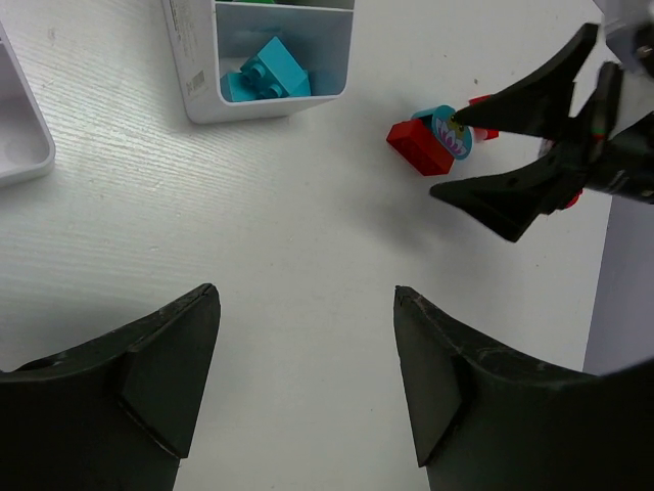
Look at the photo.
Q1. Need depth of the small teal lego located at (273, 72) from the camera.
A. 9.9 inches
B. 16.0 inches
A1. A

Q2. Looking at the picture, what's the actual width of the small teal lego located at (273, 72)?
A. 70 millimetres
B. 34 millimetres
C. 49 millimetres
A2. B

